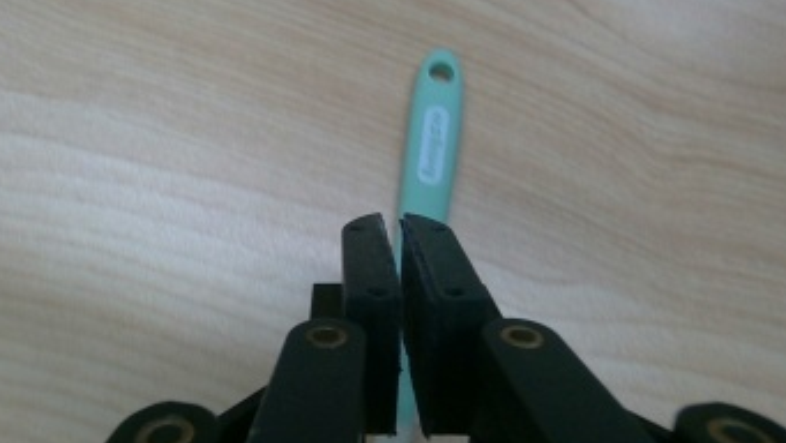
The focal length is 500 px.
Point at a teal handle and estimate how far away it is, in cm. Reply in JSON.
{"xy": [436, 98], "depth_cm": 14.9}
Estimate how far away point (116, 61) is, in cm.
15.4
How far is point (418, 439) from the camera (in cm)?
13.0
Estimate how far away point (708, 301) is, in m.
0.143
